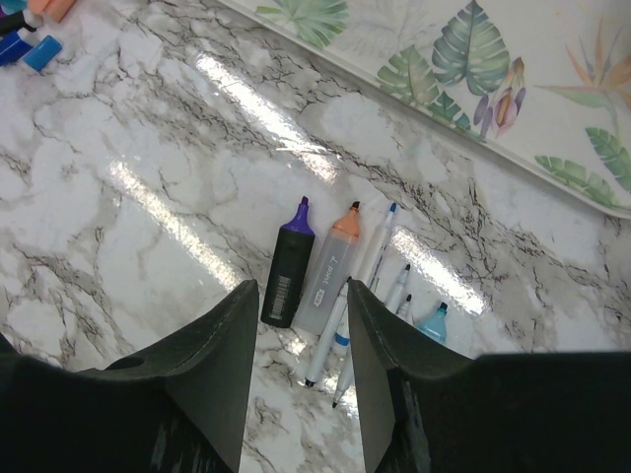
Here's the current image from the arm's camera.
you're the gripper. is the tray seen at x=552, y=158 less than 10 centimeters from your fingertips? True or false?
False.

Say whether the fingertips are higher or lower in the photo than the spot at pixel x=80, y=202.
Lower.

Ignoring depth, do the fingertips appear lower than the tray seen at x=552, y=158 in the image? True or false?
True.

